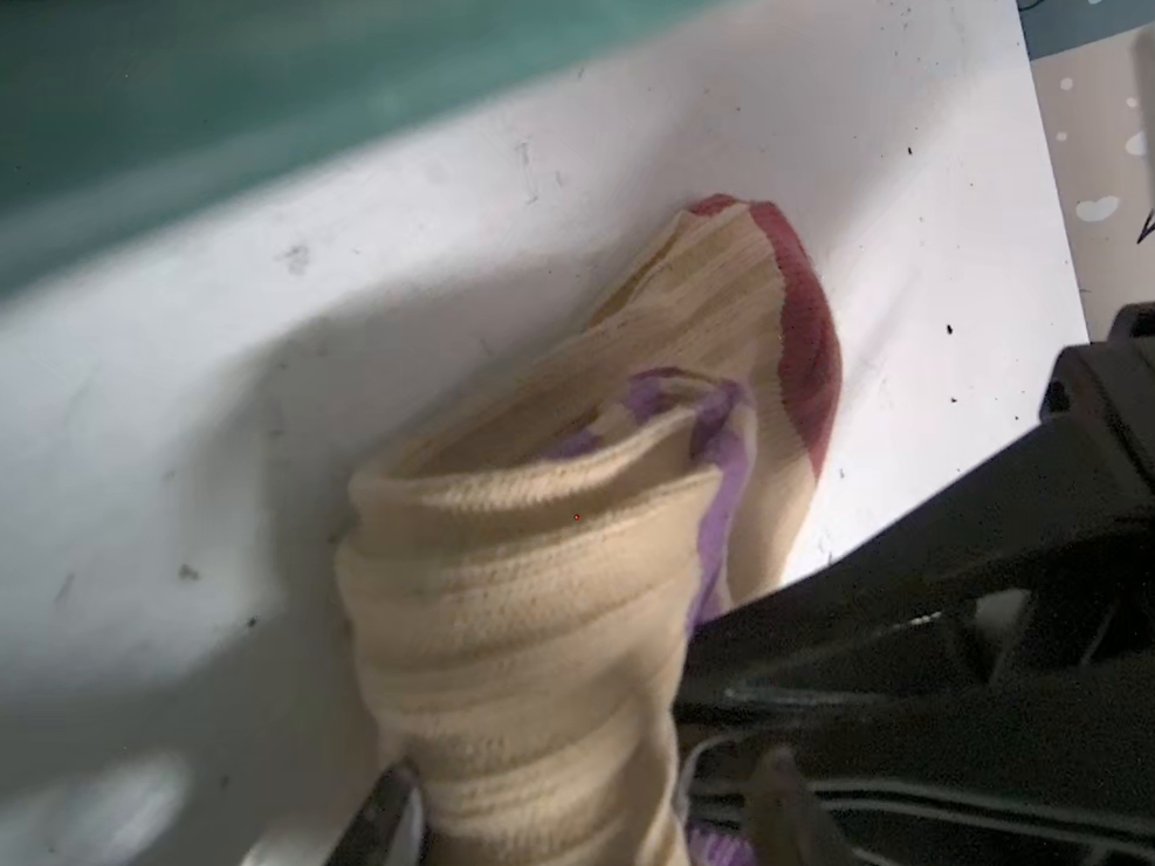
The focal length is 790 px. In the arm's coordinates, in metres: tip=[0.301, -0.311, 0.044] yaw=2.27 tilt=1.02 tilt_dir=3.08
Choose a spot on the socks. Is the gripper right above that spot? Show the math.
Socks: at (535, 619)
Spot straight below the gripper: (578, 792)
Error right in the image: about -0.006 m
Error up in the image: about 0.019 m
Image right, in the arm's axes = (cos(yaw), sin(yaw)) = (cos(2.27), sin(2.27)) = (-0.644, 0.765)
Image up, in the arm's axes = (-sin(yaw), cos(yaw)) = (-0.765, -0.644)
Move = error right * image right + error up * image up = -0.006 * (-0.644, 0.765) + 0.019 * (-0.765, -0.644) = (-0.011, -0.017) m
New position = tip + move = (0.301, -0.311) + (-0.011, -0.017) = (0.290, -0.328) m
Distance to move = sqrt((-0.011)^2 + (-0.017)^2) = 0.02025 m
Lined up (within 0.02 m)? 0.02025 >= 0.02, so no
